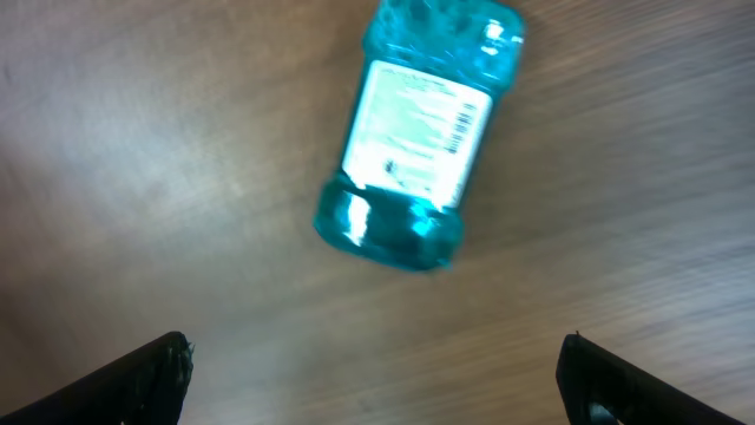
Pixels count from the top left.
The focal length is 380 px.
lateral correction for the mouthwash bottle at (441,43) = 0.029 meters right
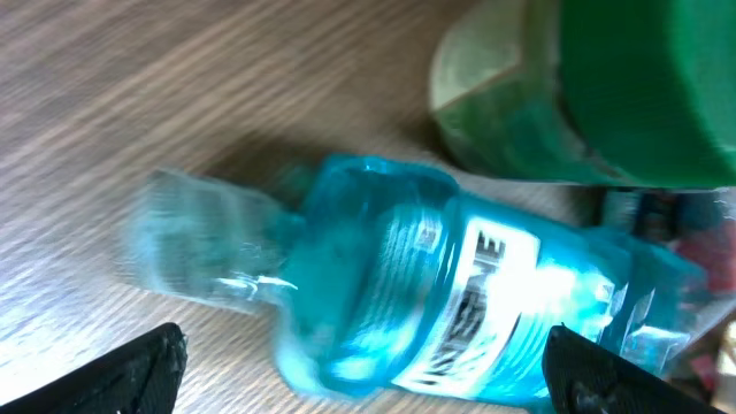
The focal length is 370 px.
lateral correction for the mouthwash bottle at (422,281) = 0.015 meters right
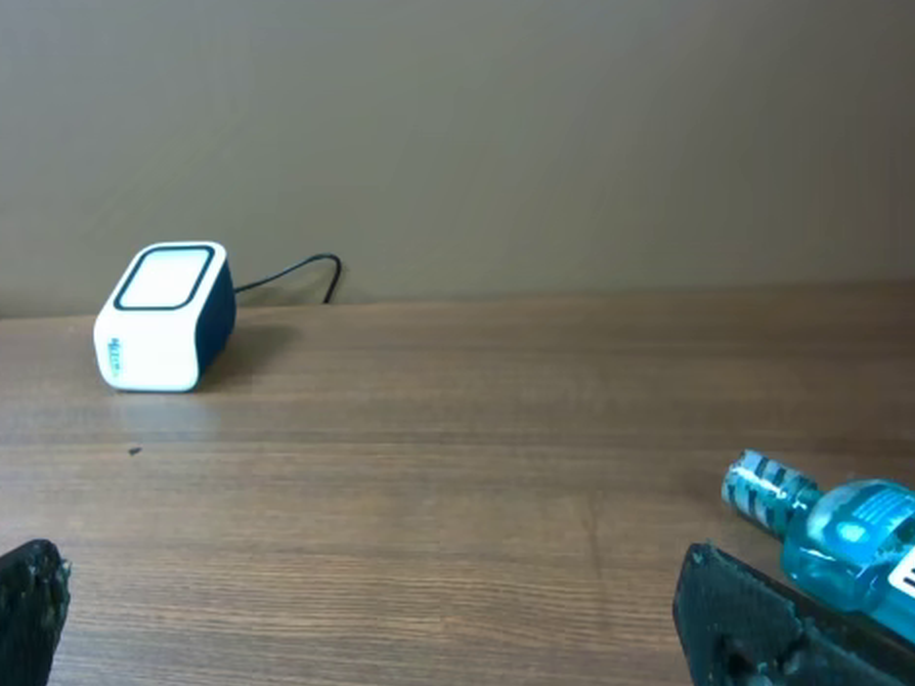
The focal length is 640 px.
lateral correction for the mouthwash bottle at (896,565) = 0.212 meters right
